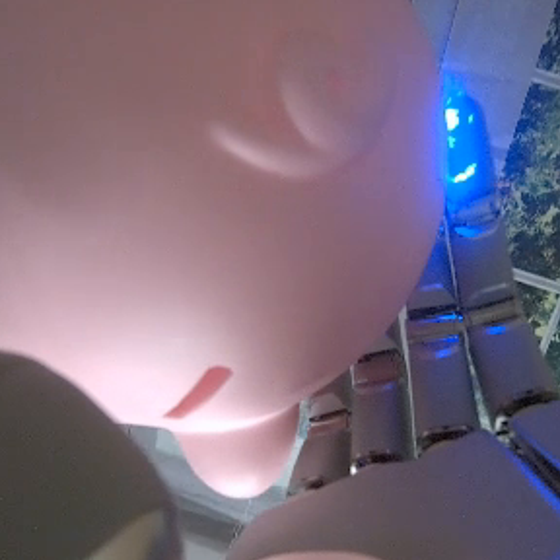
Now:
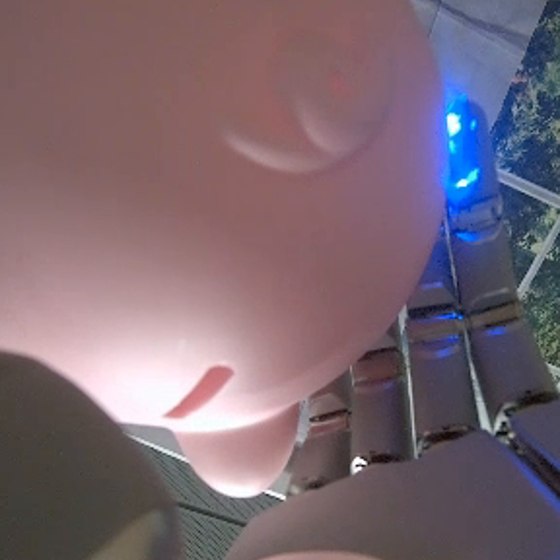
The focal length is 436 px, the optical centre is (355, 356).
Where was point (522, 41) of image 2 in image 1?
[501, 154]
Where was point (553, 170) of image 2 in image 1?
[545, 259]
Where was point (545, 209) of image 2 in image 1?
[544, 294]
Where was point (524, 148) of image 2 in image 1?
[515, 242]
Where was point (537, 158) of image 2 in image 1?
[529, 250]
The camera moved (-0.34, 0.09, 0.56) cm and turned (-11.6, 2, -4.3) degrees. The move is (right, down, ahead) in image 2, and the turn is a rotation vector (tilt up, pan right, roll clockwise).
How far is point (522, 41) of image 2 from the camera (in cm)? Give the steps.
Match in image 1: (501, 154)
Lens distortion: small, but non-square pixels can throw off triangulation
Depth: about 46.9 cm
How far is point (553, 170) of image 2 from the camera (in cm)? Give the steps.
Match in image 1: (545, 259)
Lens distortion: small, but non-square pixels can throw off triangulation
Depth: about 53.3 cm
